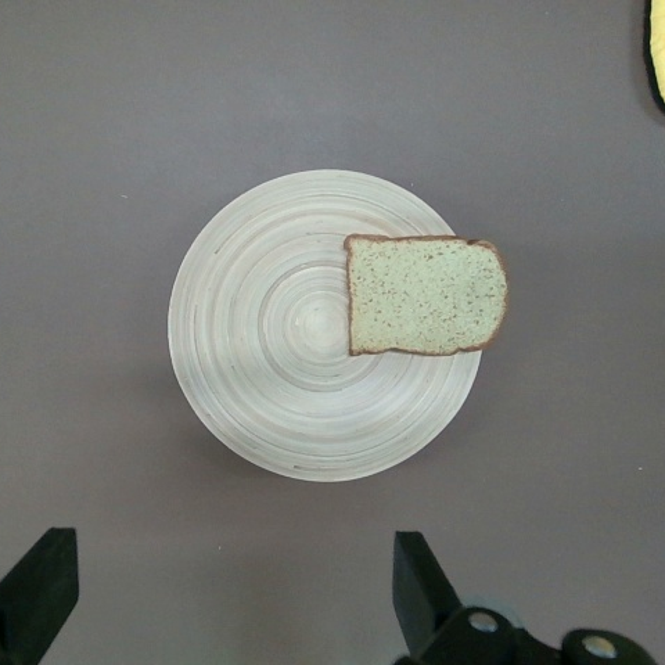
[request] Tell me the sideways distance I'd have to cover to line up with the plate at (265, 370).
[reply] Right: 3 millimetres.
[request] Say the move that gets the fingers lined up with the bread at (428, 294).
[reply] Right: 152 millimetres, up: 74 millimetres.
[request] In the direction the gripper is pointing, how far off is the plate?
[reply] About 379 millimetres.
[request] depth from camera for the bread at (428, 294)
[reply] About 487 millimetres.
